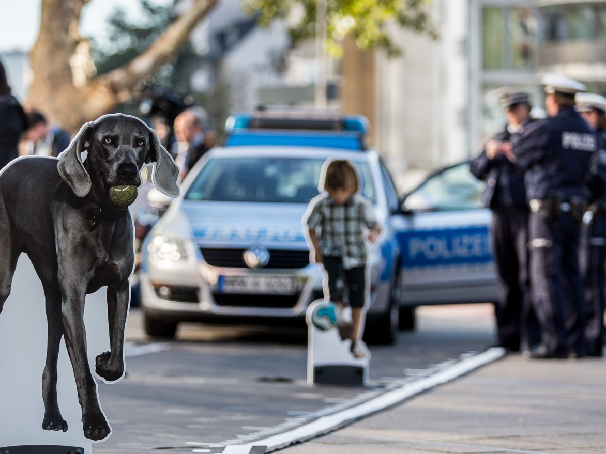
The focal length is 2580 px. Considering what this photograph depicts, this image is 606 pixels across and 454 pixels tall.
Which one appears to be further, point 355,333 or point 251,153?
point 251,153

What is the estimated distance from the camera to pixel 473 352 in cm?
2268

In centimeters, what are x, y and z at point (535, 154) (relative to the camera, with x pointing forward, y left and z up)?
(2107, -190, 59)

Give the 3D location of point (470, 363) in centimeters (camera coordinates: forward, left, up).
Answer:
(2048, -133, -109)

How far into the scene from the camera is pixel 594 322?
22.2 m

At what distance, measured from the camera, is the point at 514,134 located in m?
21.5

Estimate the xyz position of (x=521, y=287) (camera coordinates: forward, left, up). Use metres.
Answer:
(22.22, -1.88, -0.52)

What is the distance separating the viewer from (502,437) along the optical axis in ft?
43.2

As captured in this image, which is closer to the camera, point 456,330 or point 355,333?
point 355,333

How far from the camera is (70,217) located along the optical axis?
9.61m

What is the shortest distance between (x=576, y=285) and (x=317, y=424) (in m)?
8.11

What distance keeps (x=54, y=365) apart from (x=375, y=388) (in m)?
7.71

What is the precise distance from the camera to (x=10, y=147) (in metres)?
18.5

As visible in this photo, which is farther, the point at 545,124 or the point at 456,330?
the point at 456,330

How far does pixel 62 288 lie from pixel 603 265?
1353cm

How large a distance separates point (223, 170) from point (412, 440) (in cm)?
1209

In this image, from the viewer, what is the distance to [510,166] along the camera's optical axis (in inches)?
867

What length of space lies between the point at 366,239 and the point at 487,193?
4169 millimetres

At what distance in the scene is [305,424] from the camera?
45.0ft

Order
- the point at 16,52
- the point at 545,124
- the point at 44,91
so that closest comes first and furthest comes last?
the point at 545,124 → the point at 16,52 → the point at 44,91

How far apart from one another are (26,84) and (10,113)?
121 ft

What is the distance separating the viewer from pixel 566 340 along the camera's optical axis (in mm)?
21452

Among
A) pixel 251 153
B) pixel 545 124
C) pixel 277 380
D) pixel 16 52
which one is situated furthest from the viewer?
pixel 16 52
